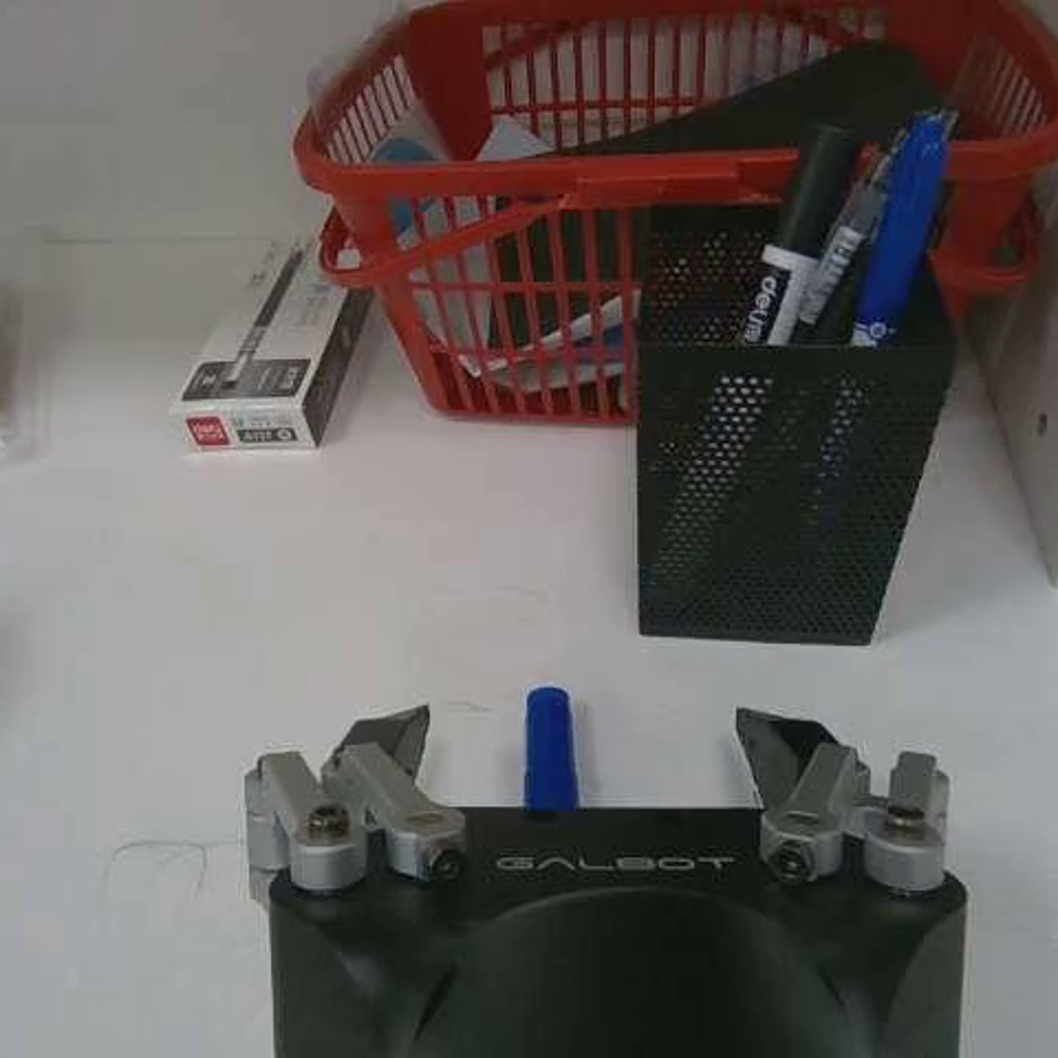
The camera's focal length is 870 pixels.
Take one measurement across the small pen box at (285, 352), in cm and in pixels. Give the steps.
Physical size ≈ 6.2 cm
Edge pixels: (219, 327), (344, 376)
Size in pixels = √((344 − 219)² + (376 − 327)²) = 134 px
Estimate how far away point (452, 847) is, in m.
0.124
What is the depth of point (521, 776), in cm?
24.7
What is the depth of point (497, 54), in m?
0.393
